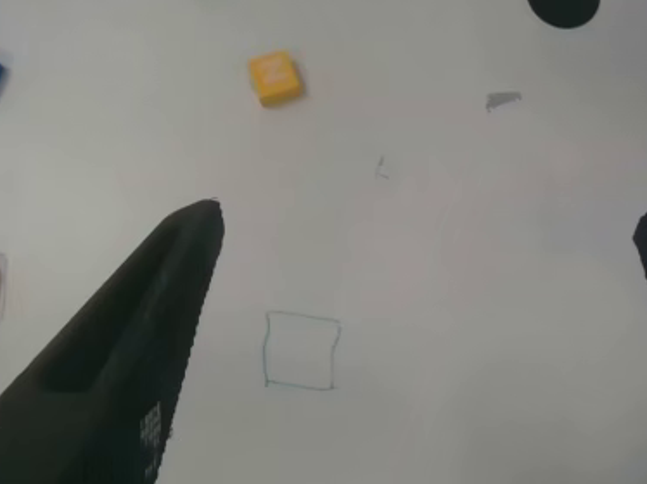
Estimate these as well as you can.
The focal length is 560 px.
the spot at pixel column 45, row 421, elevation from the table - 31.2 cm
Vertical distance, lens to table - 38.8 cm
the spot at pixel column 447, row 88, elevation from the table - 0.0 cm
